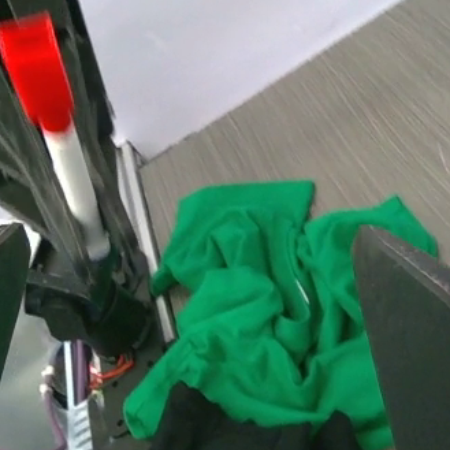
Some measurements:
length the red cap please
[A] 1.8 cm [B] 3.1 cm [C] 5.1 cm [D] 8.6 cm
-> B
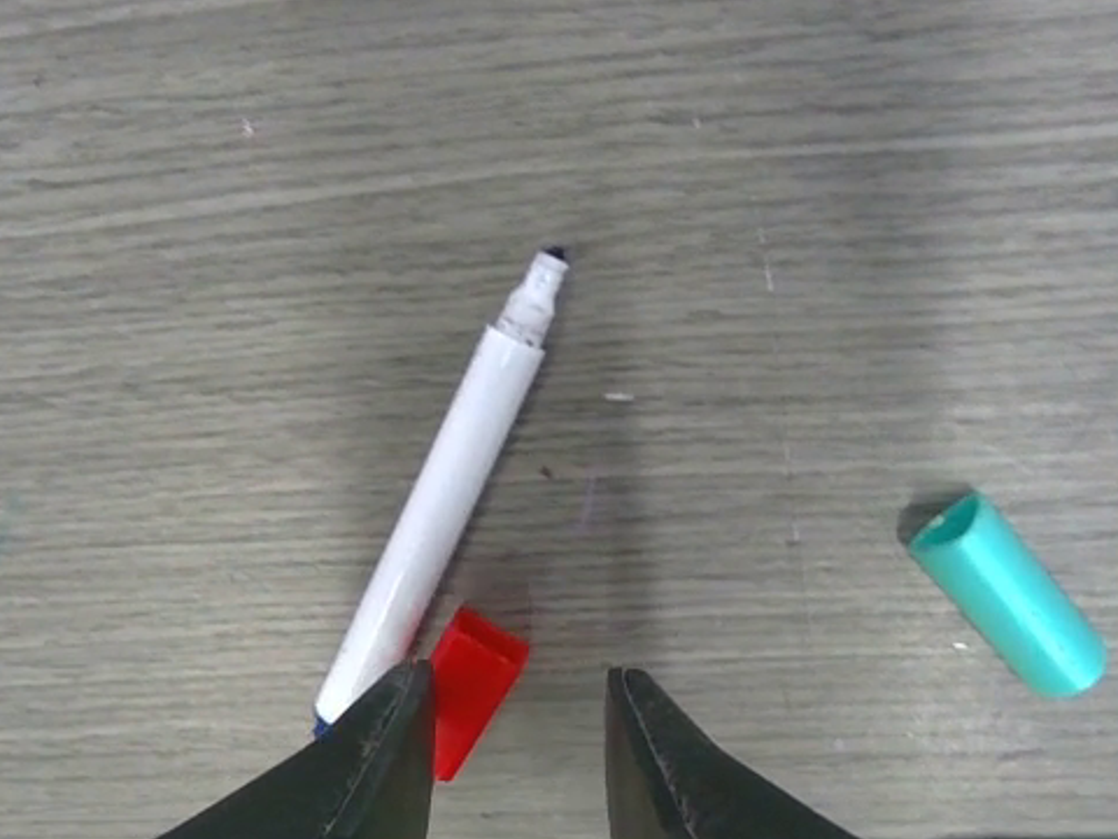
length the teal cap at column 970, row 551 please
[A] 3.2 cm [B] 6.9 cm
-> A
